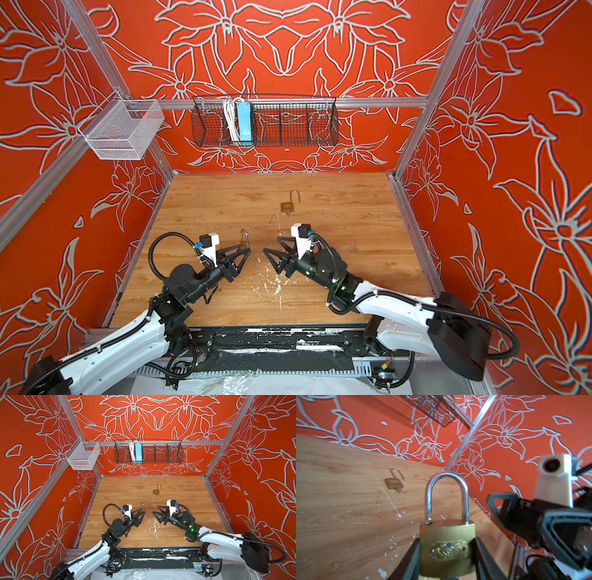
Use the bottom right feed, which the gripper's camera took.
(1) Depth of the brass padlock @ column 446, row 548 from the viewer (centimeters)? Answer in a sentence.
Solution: The camera is separated from the brass padlock @ column 446, row 548 by 8.1 centimeters.
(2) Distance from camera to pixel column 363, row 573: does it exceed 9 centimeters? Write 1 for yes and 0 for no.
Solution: 1
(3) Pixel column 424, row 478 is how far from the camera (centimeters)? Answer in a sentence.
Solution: From where the picture was taken, pixel column 424, row 478 is about 59.7 centimeters away.
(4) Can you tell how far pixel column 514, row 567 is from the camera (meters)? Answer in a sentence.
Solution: Seen from the camera, pixel column 514, row 567 lies at a depth of 0.447 meters.
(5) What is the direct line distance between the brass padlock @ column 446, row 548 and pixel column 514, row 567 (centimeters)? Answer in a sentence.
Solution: A straight line from the brass padlock @ column 446, row 548 to pixel column 514, row 567 would be 55.0 centimeters long.
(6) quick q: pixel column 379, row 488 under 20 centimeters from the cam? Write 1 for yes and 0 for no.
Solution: 0
